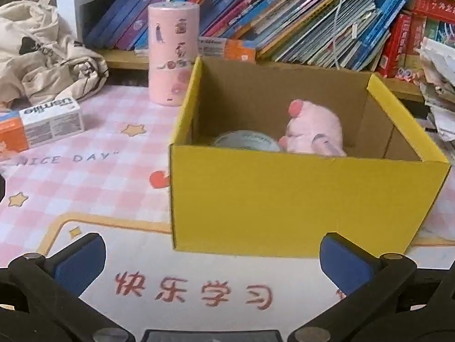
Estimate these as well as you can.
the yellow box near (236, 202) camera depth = 27.8 centimetres
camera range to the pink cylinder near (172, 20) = 49.4 centimetres
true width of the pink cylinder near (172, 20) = 7.9 centimetres
